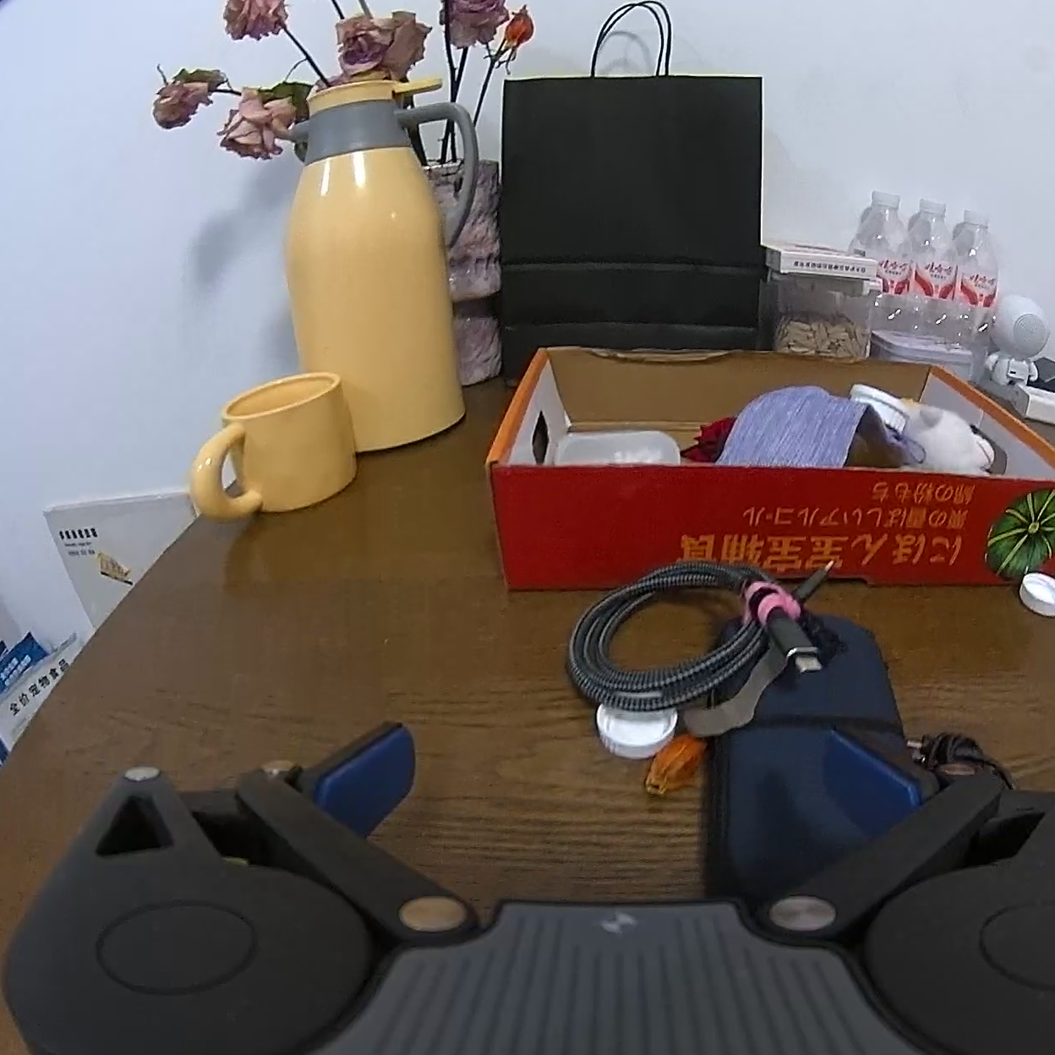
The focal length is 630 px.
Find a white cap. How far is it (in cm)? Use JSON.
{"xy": [636, 729], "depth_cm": 22.6}
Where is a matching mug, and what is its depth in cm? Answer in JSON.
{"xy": [280, 444], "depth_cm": 37.4}
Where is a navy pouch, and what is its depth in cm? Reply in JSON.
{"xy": [804, 783], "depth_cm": 18.5}
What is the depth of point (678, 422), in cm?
49.3
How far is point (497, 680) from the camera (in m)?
0.26
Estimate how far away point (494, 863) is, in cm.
19.1
